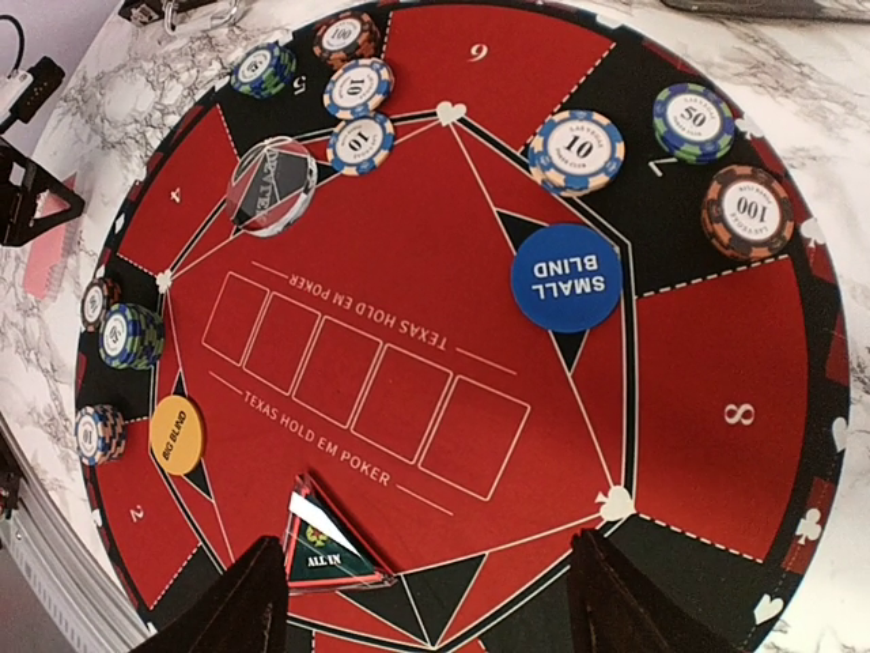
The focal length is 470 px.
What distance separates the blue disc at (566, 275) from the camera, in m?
0.194 m
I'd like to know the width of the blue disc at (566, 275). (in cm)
4.8 cm
